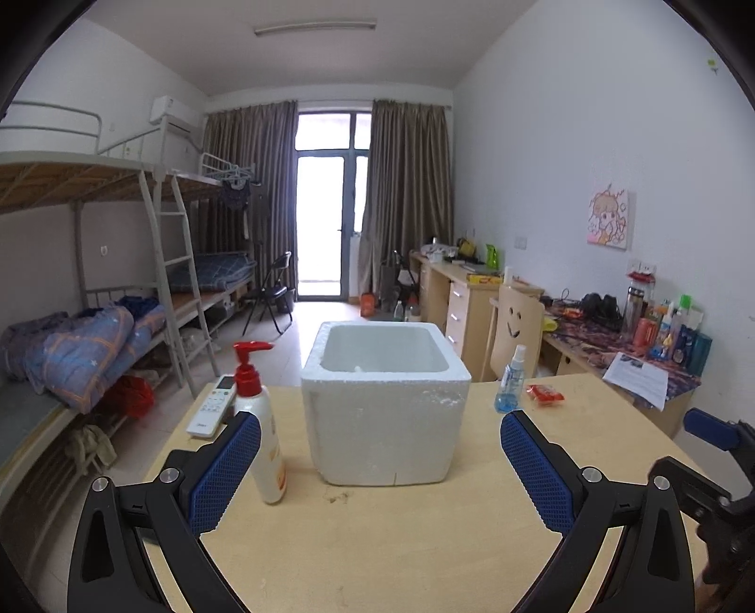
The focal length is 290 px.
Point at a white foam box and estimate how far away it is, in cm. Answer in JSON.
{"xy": [385, 406], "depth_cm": 28.9}
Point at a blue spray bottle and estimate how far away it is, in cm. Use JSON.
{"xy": [511, 382], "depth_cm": 47.2}
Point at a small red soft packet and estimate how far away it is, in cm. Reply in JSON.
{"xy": [545, 394], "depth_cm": 50.2}
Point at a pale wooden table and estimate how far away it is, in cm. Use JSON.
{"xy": [378, 542], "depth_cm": 25.5}
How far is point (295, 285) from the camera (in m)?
3.675
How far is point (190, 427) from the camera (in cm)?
37.2
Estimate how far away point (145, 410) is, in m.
1.234
